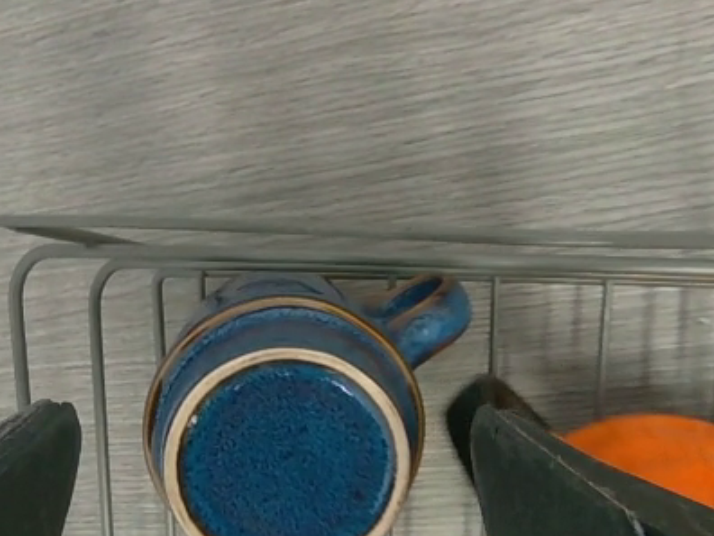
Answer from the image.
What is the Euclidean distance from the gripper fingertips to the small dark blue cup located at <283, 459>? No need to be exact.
0.01 metres

